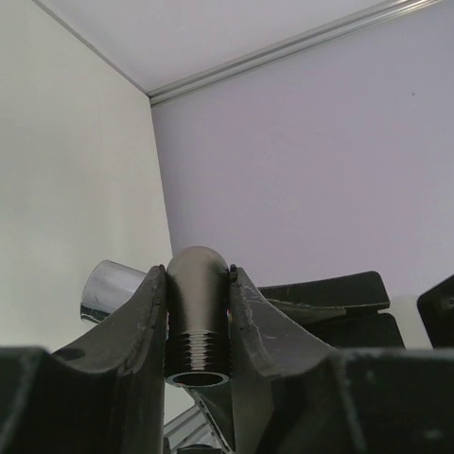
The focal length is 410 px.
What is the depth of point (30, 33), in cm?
62.0
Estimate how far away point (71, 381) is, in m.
0.042
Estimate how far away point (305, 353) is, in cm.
7.3
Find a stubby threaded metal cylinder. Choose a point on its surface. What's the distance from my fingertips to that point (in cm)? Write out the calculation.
Where the fingertips would meet: pixel (200, 277), depth ≈ 14.9 cm
Stubby threaded metal cylinder: pixel (198, 273), depth ≈ 13.2 cm
Forward = object depth - fingertip depth = 13.2 - 14.9 = -1.7 cm
Right of the fingertips ≈ -0.1 cm
Down from the fingertips ≈ -0.3 cm
Straight-line distance = sqrt(forward^2 + right^2 + down^2) = sqrt((-1.7)^2 + (-0.1)^2 + (-0.3)^2) = 1.7 cm
